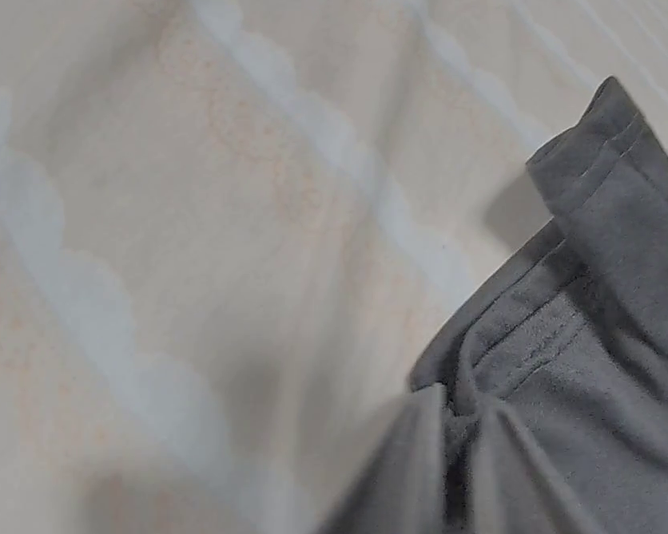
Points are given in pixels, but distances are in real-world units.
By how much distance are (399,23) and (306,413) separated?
14.1 cm

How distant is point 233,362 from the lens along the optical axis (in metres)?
0.094

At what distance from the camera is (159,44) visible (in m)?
0.113

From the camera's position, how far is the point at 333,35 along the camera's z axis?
134 millimetres

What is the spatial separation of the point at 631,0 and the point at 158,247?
407 mm

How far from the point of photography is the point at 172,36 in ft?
0.378

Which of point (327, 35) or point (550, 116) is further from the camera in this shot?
point (550, 116)

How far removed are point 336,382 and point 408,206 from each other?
54 millimetres

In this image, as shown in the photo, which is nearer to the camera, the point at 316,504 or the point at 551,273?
the point at 316,504

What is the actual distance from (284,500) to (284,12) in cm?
14.4

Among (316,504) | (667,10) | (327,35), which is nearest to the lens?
(316,504)

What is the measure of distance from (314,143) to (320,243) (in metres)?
0.031

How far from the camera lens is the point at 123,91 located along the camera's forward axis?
106 millimetres

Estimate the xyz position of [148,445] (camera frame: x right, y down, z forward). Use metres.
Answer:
(-0.039, 0.037, 0.084)

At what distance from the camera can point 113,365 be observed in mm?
87

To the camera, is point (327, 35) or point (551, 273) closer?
point (551, 273)

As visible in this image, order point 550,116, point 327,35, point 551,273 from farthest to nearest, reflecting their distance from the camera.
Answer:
point 550,116 > point 327,35 > point 551,273

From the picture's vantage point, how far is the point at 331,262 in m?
0.107

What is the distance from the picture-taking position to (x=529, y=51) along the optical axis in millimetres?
167

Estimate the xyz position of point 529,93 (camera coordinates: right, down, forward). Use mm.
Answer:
(83, -75, 155)

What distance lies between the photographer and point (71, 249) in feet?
0.300

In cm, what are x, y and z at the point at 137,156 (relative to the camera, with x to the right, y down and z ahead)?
(-5.1, -2.6, 10.2)

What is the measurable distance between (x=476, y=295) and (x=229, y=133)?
0.268 ft
